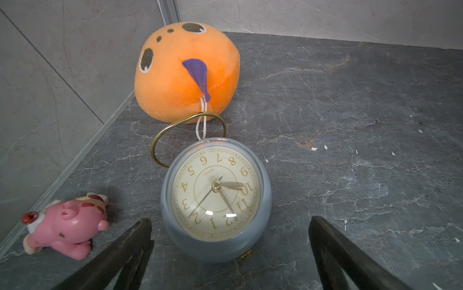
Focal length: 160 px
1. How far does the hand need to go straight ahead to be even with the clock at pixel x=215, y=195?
2.5cm
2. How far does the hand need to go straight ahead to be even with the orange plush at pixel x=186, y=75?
9.0cm
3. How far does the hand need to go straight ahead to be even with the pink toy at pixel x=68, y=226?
1.9cm
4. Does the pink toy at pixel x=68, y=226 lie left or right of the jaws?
Left
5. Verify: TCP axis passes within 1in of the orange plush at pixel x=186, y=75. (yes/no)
No
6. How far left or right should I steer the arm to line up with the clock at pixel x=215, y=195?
Left 1.1cm
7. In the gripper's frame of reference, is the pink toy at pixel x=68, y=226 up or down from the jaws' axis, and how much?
Down 2.2cm
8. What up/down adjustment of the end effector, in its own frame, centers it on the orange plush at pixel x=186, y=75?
Up 7.0cm
